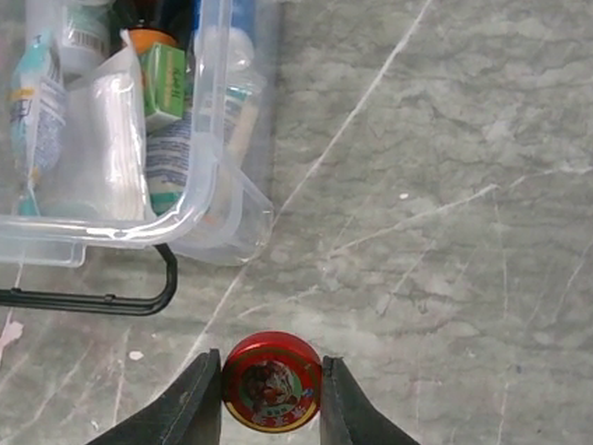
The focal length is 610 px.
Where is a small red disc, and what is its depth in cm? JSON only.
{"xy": [273, 363], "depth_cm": 14.9}
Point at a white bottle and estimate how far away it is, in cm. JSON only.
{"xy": [245, 41], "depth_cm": 30.4}
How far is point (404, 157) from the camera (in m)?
0.323
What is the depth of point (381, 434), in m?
0.094
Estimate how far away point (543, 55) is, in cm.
31.3
